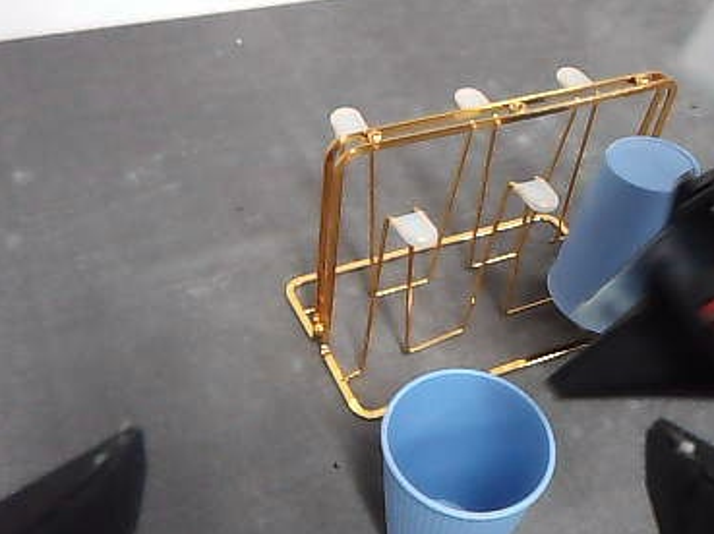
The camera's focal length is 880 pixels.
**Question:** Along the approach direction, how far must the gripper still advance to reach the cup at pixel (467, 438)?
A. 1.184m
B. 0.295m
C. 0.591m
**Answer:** B

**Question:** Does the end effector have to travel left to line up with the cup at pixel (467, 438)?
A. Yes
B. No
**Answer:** B

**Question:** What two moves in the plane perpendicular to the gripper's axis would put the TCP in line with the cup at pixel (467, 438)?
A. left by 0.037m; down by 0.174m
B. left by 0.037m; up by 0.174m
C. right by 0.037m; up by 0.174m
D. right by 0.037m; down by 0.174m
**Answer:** D

